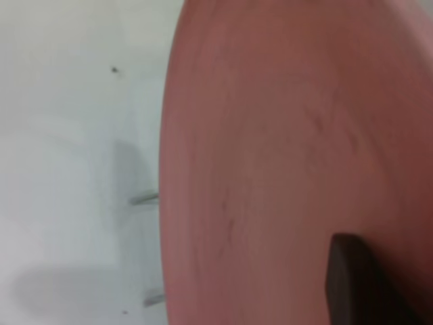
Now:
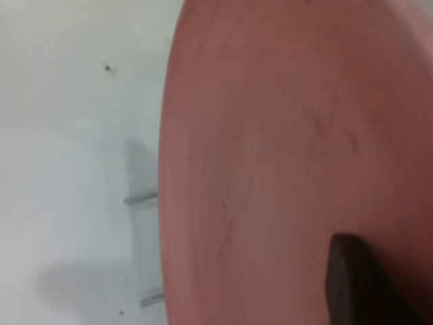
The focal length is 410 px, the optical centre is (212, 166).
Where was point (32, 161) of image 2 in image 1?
[38, 160]
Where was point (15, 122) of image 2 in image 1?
[21, 121]
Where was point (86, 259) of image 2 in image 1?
[90, 258]
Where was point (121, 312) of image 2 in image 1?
[124, 312]
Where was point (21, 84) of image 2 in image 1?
[28, 83]
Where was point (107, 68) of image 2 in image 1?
[113, 69]
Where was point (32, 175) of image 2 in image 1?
[37, 174]
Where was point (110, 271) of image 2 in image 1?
[114, 270]
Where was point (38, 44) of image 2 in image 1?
[45, 44]
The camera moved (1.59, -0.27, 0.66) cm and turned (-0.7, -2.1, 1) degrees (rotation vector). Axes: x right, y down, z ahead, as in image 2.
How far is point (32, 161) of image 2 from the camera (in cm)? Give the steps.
Match in image 1: (38, 160)
Lens distortion: small
Corrected for the turn = (38, 160) rotated by (0.7, 2.1, -1) degrees = (55, 158)
Disparity in x = 55 - 32 = 23 px
Pixels from centre = 55 - 212 = -157 px
Depth = (focal length × move right - pixels from centre × move ahead) / disparity = (410 × 1.59 - (-157) × 0.66) / 23 = (651.9 - (-103.62)) / 23 = 755.52 / 23 = 32.8 cm
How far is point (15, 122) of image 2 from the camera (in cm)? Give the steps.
Match in image 1: (21, 121)
Lens distortion: small
Corrected for the turn = (21, 121) rotated by (0.7, 2.1, -1) degrees = (38, 120)
Disparity in x = 38 - 15 = 23 px
Pixels from centre = 38 - 212 = -174 px
Depth = (focal length × move right - pixels from centre × move ahead) / disparity = (410 × 1.59 - (-174) × 0.66) / 23 = (651.9 - (-114.84)) / 23 = 766.74 / 23 = 33.3 cm
